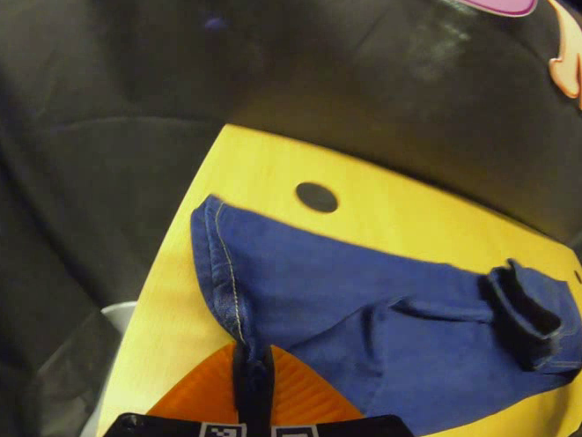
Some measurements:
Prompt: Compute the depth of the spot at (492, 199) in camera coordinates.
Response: 419mm

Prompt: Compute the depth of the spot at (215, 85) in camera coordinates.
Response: 305mm

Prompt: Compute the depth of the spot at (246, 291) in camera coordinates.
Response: 183mm

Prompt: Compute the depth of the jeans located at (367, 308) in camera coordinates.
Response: 200mm

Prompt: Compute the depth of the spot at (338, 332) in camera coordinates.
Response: 178mm

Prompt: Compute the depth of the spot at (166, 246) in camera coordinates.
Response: 192mm

